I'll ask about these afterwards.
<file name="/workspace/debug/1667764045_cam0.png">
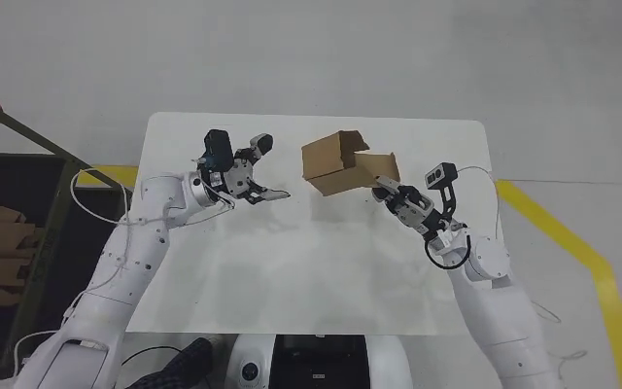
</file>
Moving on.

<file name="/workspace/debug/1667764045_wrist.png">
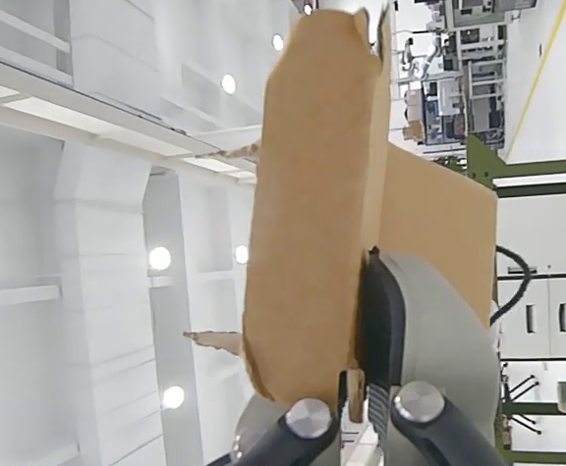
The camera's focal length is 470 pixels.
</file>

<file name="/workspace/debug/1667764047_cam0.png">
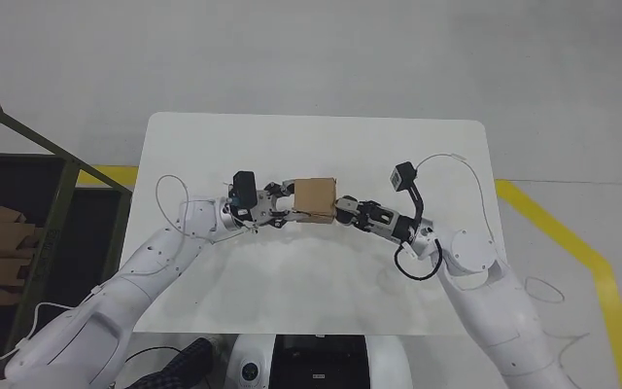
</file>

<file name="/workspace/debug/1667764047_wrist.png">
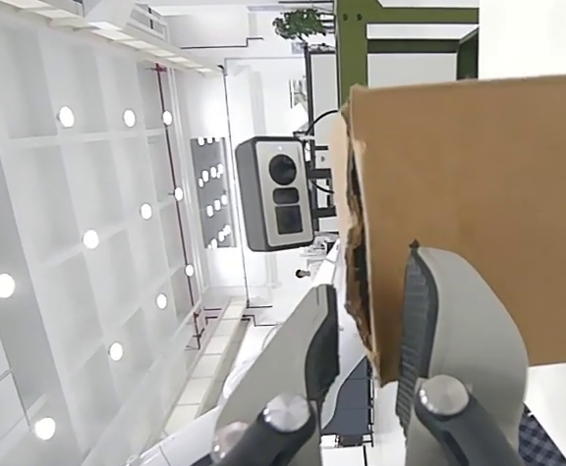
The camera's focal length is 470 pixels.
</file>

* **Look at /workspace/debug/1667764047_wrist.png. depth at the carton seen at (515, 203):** 13 centimetres
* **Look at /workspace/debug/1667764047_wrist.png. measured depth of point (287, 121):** 680 centimetres
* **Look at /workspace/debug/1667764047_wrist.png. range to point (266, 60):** 674 centimetres
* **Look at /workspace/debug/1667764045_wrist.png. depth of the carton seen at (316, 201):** 10 centimetres
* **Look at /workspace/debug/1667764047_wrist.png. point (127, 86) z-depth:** 680 centimetres
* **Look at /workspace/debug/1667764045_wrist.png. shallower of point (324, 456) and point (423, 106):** Point (324, 456)
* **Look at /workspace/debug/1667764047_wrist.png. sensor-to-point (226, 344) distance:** 687 centimetres
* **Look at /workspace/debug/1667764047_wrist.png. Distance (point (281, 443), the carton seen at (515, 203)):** 10 centimetres
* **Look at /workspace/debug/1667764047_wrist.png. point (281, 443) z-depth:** 8 centimetres
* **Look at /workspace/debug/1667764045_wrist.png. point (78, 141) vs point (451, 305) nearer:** Point (451, 305)
